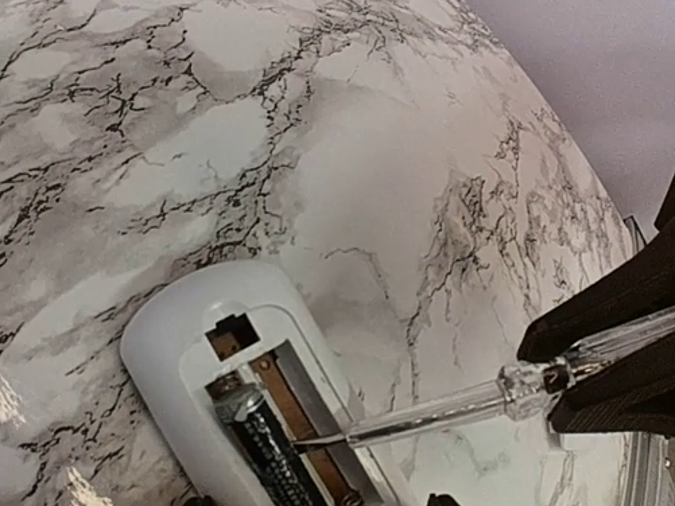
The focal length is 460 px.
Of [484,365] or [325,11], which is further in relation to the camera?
[325,11]

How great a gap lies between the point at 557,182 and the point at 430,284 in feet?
0.777

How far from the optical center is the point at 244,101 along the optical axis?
16.1 cm

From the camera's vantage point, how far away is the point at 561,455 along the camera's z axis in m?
0.193

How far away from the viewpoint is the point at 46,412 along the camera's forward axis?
0.266ft

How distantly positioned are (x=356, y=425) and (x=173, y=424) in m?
0.041

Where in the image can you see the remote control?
[179,357]

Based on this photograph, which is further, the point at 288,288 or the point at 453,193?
the point at 453,193

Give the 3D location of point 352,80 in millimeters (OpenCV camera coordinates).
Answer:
(8, -85, 213)

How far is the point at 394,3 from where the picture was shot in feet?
1.007

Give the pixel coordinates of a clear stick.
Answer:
(456, 411)

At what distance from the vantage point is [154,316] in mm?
92

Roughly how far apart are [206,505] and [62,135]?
105mm

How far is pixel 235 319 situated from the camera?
0.322 ft

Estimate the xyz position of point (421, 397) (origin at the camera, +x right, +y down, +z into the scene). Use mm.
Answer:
(29, 50, 151)

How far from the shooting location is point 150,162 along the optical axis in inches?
4.93

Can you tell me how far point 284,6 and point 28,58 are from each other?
137mm

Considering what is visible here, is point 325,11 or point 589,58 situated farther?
point 589,58

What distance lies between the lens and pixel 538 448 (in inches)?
7.21
